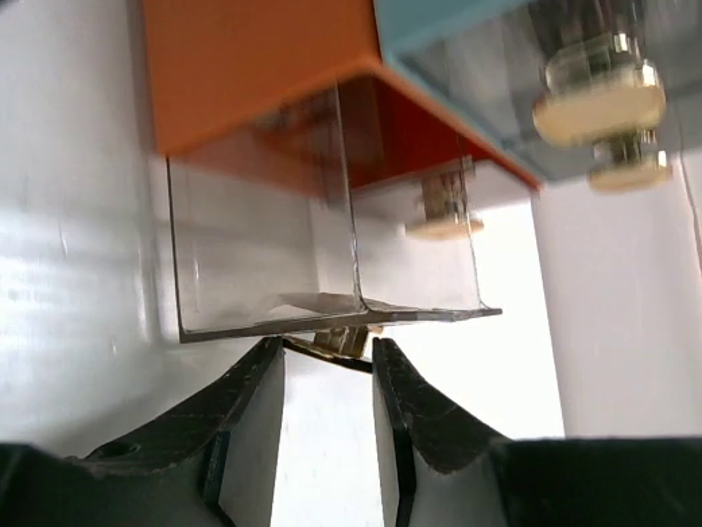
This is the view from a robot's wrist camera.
How far back from the lens is the surface at (117, 448)?
7.3 cm
For this image, is the surface at (372, 449) less than 10 cm away from the camera? Reply YES or NO.
NO
Range to the surface at (592, 112)?
12.6 cm
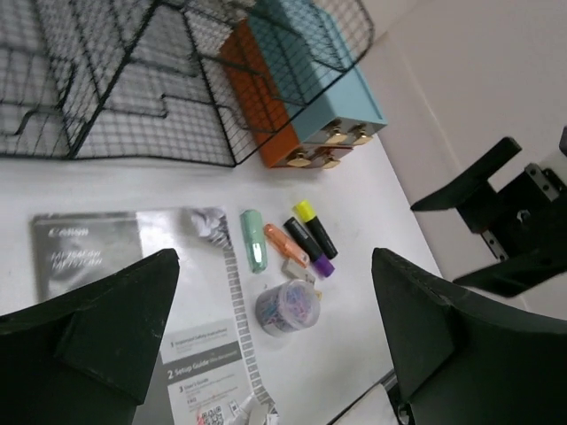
How far back from the lens is the surface at (363, 117)?
52.3 cm
For this image, is the surface at (526, 16) less than 100 cm away from the camera? Reply YES or NO.
YES
Range to the surface at (50, 296)?
28.9 cm
